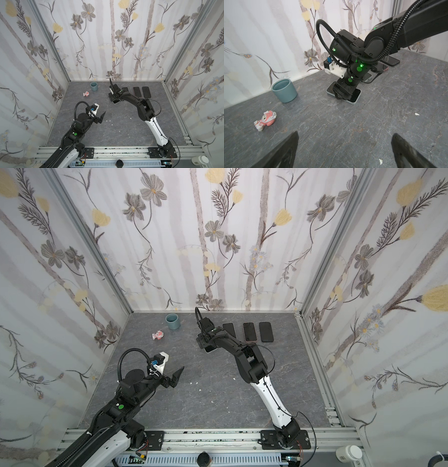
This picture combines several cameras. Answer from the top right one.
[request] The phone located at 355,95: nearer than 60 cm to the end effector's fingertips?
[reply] yes
